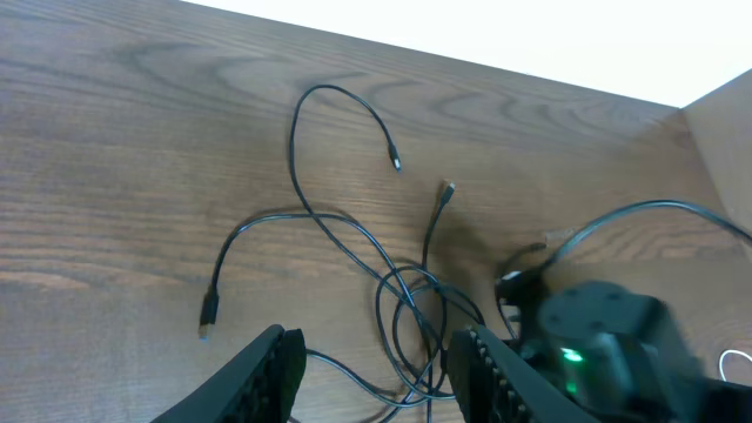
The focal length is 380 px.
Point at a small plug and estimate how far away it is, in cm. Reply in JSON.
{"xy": [209, 307], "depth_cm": 35.9}
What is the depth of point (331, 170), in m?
0.465
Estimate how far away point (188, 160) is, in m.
0.402
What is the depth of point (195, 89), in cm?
43.3
